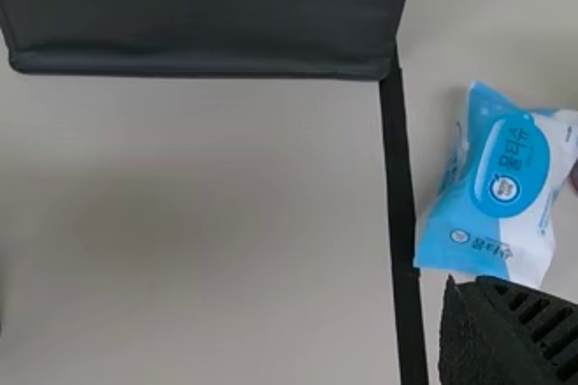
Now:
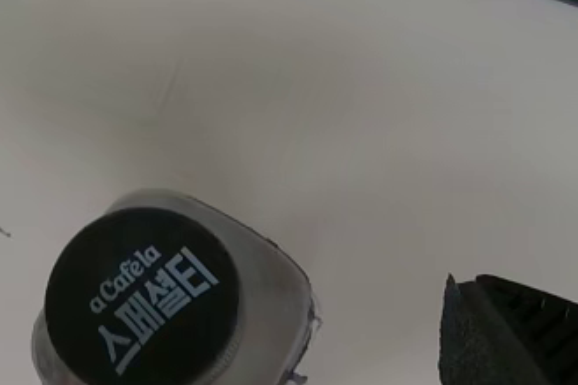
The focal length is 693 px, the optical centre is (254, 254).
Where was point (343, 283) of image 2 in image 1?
[36, 272]
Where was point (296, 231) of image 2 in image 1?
[0, 250]
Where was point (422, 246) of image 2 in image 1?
[82, 237]
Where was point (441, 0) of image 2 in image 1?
[69, 96]
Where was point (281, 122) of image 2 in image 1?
out of view
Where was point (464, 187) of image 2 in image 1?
[102, 196]
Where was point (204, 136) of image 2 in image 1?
out of view
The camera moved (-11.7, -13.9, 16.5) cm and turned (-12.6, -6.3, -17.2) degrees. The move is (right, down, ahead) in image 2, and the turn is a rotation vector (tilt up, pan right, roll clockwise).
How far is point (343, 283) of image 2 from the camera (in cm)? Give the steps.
In image 1: (36, 272)
Lens distortion: small
With the camera's turn undone = (36, 272) rotated by (12.6, 6.3, 17.2) degrees = (139, 67)
Disparity in y = 67 − 283 = -216 px
Pixels from centre = 67 − 254 = -187 px
Depth = (focal length × move down − pixels from centre × move ahead) / disparity = (693 × (-13.9) − (-187) × 16.5) / (-216) = (-9632.7 − (-3085.5)) / (-216) = -6547.2 / (-216) = 30.3 cm
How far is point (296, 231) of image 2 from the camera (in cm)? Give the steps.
In image 1: (0, 250)
Lens distortion: small
With the camera's turn undone = (0, 250) rotated by (12.6, 6.3, 17.2) degrees = (110, 35)
Disparity in y = 35 − 231 = -196 px
Pixels from centre = 35 − 254 = -219 px
Depth = (focal length × move down − pixels from centre × move ahead) / disparity = (693 × (-13.9) − (-219) × 16.5) / (-196) = (-9632.7 − (-3613.5)) / (-196) = -6019.2 / (-196) = 30.7 cm
